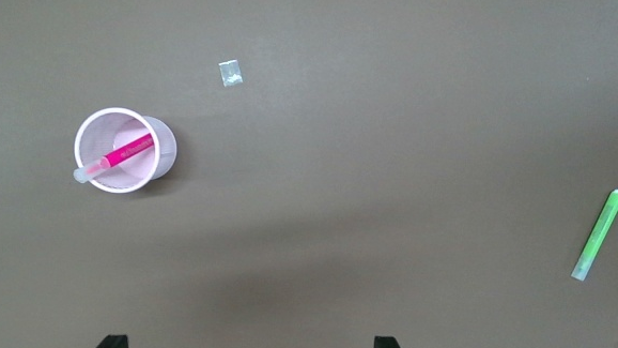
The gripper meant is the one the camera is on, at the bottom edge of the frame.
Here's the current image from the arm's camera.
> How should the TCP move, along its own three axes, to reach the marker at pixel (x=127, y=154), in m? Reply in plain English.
The TCP reaches the marker at pixel (x=127, y=154) after a tool-frame translation of 0.159 meters left, 0.074 meters up and 0.305 meters forward.
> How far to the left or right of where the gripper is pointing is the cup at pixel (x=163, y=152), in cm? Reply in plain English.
The left-right offset of the cup at pixel (x=163, y=152) with respect to the end effector is 12.1 centimeters left.
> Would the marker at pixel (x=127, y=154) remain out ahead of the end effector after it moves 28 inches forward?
No
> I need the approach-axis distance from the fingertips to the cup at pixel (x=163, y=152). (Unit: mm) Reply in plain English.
Only counting the approach direction, the cup at pixel (x=163, y=152) is forward of the fingertip plane by 309 millimeters.
